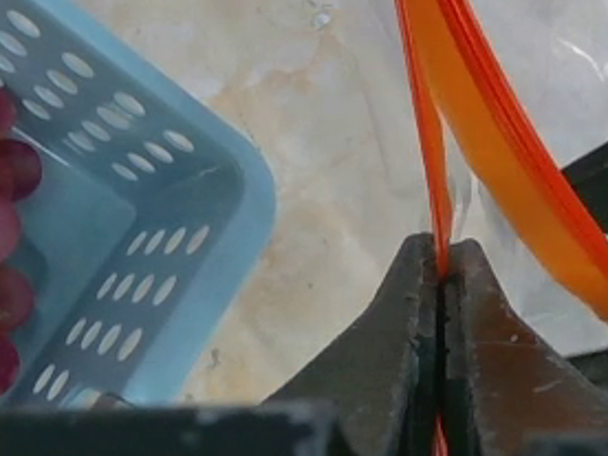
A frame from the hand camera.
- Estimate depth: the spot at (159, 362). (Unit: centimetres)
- 20.2 cm
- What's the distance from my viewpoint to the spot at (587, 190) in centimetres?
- 17.7 cm
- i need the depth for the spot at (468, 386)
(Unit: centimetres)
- 8.6 cm
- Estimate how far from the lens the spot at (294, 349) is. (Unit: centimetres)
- 30.8 cm
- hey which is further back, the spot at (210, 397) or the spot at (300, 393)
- the spot at (210, 397)
